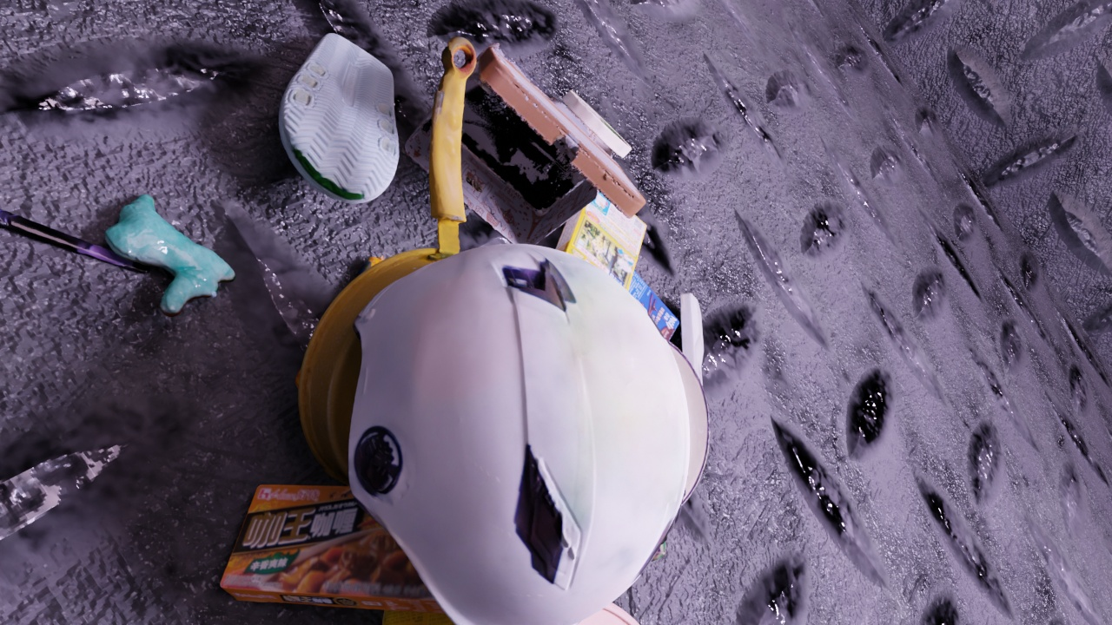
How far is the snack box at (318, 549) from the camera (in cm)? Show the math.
Edges: (220, 585), (434, 600)
Actual size across the line of sight ≈ 14.1 cm
Apparent size = √((434 − 220)² + (600 − 585)²) = 215 px
Focal length ≈ 800 px
Depth = focal length × actual size ÷ apparent size = 800 × 14.1 ÷ 215 = 52.5 cm
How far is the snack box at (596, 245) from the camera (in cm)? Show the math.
Edges: (564, 224), (636, 265)
Actual size across the line of sight ≈ 9.2 cm
Apparent size = √((636 − 564)² + (265 − 224)²) = 83 px
Depth = focal length × actual size ÷ apparent size = 800 × 9.2 ÷ 83 = 88.7 cm
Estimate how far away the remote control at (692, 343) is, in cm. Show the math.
Edges: (692, 294), (696, 375)
Actual size across the line of sight ≈ 9.8 cm
Apparent size = √((696 − 692)² + (375 − 294)²) = 81 px
Depth = focal length × actual size ÷ apparent size = 800 × 9.8 ÷ 81 = 96.8 cm
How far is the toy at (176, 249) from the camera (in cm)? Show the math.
Edges: (126, 205), (213, 296)
Actual size across the line of sight ≈ 9.3 cm
Apparent size = √((213 − 126)² + (296 − 205)²) = 126 px
Depth = focal length × actual size ÷ apparent size = 800 × 9.3 ÷ 126 = 59.0 cm
